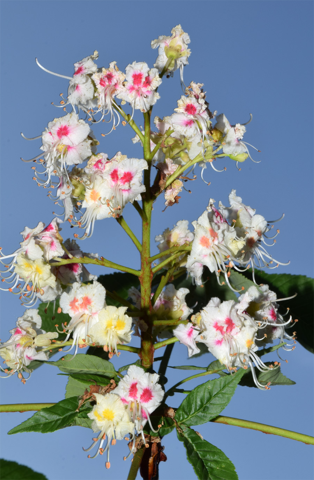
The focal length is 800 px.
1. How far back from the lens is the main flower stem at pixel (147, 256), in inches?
16.5 in.
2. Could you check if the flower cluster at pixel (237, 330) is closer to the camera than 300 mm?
No.
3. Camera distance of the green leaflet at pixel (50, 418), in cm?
39.3 cm.
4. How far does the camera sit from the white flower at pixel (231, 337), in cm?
39.7 cm.
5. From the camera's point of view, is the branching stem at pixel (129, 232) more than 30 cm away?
Yes.
